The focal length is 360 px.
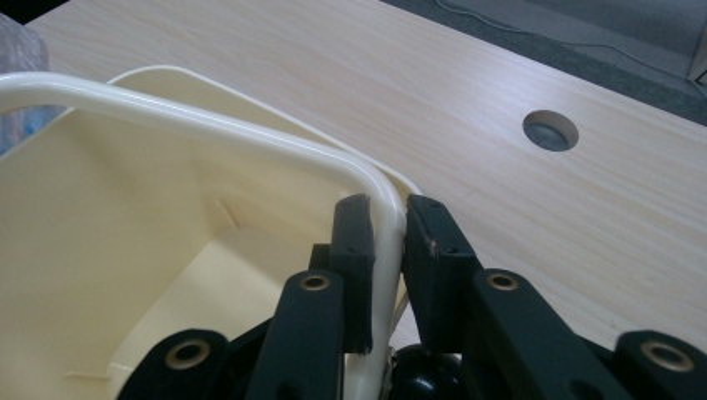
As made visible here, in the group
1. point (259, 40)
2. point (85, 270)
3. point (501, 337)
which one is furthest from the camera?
point (259, 40)

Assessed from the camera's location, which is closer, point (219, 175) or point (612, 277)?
point (219, 175)

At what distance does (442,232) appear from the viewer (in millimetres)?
83

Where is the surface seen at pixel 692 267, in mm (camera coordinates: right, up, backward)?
(248, -50, -263)

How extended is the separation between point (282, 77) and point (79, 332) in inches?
10.64

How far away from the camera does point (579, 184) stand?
11.81 inches

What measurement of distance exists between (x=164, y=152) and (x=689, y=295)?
356 millimetres

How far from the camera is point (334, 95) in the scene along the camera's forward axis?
35.3 centimetres

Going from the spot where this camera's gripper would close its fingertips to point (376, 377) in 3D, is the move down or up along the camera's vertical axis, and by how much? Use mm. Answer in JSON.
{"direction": "down", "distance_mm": 33}

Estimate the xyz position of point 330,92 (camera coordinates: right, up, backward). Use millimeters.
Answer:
(-22, 105, -355)

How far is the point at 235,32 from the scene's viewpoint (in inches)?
15.90

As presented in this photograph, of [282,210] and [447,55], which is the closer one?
[282,210]

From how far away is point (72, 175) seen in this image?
161 mm

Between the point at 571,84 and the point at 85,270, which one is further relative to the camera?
the point at 571,84

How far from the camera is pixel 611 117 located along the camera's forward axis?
33.8 cm

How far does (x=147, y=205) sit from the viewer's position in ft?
0.696

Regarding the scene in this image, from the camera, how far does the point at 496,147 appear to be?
1.049 ft

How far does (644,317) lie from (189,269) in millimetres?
320

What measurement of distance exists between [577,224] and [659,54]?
1.580m

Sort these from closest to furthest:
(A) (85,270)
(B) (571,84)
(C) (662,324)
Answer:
(A) (85,270)
(C) (662,324)
(B) (571,84)

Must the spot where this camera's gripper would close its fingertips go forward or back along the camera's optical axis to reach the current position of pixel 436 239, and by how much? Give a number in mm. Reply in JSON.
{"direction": "back", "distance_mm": 33}

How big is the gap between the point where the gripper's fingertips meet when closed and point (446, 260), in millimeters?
39

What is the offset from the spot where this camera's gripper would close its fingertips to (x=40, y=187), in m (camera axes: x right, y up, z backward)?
(-0.135, 0.012, -0.033)

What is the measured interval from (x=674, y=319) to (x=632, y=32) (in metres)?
1.674

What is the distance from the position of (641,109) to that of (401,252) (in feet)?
1.233

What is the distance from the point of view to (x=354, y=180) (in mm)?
100

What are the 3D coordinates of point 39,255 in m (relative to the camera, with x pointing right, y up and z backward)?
(-0.145, -0.026, -0.166)
